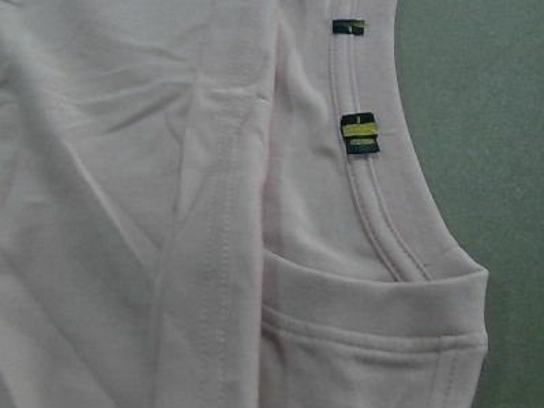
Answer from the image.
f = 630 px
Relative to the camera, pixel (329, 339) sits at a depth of 18.7 centimetres.
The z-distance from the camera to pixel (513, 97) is 22.2 centimetres.
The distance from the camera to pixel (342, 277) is 19.4 centimetres.
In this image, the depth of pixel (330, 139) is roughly 22.1 centimetres.
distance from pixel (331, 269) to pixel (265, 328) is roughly 2.8 centimetres
